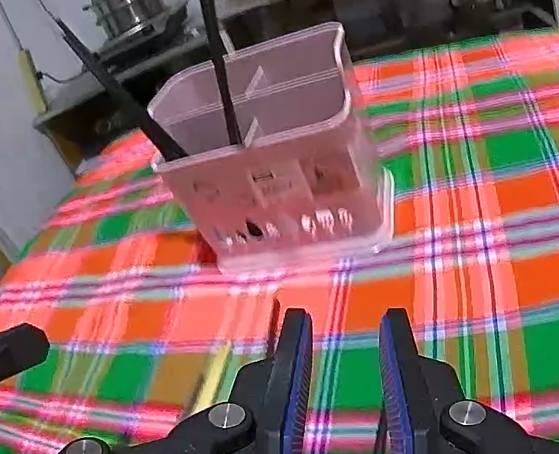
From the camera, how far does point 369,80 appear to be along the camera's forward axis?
573 millimetres

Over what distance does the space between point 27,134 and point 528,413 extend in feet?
5.427

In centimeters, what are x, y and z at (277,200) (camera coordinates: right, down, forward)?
(-0.2, -1.8, 32.6)

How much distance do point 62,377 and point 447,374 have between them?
0.369 metres

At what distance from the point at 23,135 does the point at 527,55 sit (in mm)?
1523

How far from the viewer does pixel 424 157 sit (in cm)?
38.1

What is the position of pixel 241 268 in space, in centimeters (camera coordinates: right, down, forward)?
(-3.1, 3.3, 37.7)

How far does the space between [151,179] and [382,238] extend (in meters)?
0.333

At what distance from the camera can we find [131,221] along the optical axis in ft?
1.670

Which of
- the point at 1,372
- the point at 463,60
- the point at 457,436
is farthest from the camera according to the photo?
the point at 463,60

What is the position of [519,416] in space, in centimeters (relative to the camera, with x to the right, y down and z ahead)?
(11.6, 9.7, 19.9)

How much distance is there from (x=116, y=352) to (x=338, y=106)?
10.23 inches

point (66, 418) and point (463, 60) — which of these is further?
point (463, 60)

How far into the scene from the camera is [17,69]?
4.566 feet

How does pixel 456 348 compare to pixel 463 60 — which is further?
pixel 463 60

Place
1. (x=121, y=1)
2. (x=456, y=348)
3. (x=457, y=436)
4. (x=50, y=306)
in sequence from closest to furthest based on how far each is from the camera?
(x=457, y=436)
(x=456, y=348)
(x=50, y=306)
(x=121, y=1)

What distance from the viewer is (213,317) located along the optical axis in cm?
35.0

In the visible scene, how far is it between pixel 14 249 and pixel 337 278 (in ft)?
4.835

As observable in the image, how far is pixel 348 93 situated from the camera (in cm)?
29.0

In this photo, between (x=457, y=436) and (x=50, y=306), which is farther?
(x=50, y=306)

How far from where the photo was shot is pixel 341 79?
28.9 cm

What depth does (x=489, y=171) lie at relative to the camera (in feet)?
1.115

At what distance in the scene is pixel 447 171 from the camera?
36.0cm
